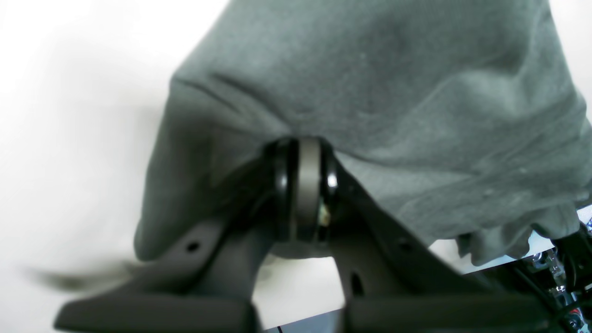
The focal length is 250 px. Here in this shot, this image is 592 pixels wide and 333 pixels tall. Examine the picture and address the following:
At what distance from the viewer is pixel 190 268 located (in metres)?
0.06

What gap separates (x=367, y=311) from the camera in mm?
40

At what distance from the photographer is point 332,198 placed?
9.3 cm

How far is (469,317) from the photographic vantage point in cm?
4.0

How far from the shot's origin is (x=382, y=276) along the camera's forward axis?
2.46 inches

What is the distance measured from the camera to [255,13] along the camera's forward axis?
9.4cm

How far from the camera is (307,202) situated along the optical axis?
0.306 feet

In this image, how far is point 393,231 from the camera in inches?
2.73
